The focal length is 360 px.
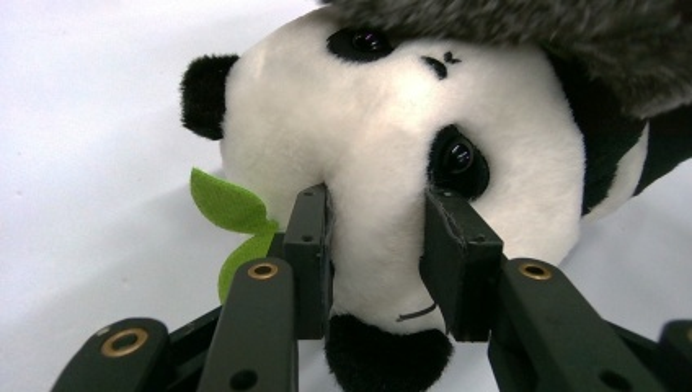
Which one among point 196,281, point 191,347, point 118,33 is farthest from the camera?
point 118,33

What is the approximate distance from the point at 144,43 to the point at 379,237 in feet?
0.67

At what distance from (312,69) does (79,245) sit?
11.9 cm

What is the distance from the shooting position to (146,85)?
194 millimetres

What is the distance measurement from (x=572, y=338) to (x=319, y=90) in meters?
0.09

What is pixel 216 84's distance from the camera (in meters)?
0.11

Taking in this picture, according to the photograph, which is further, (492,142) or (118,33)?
(118,33)

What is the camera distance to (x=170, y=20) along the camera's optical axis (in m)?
0.23

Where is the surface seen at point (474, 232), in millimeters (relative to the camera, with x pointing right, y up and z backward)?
(26, -7, -71)

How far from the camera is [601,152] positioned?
0.409 ft

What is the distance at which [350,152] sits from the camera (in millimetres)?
107

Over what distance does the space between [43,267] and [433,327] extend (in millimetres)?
143

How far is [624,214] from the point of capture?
25.6 centimetres

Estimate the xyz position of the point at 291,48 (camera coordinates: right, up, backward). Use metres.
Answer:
(-0.015, 0.042, -0.099)

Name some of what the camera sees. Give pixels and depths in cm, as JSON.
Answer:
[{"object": "green felt leaf", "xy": [227, 203], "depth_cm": 10.5}]

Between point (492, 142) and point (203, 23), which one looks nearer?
point (492, 142)

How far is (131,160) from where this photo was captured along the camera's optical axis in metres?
0.17

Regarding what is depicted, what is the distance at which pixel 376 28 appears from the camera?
0.10 m
